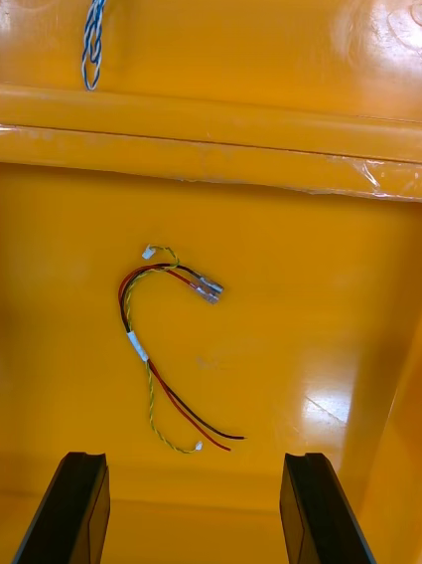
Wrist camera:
> I want the depth gap: how far behind point 371,170 is point 298,368?
11.1 cm
> What's the depth to point 367,265?
25.0 cm
> please estimate depth for point 178,77
20.9 cm
> Tell me the distance from the camera to point 74,297.
25.3 cm
> 11 cm — is point 150,326 closer than that to the camera?
no
> Looking at this photo, what's the depth of point 384,553?
29.2 cm
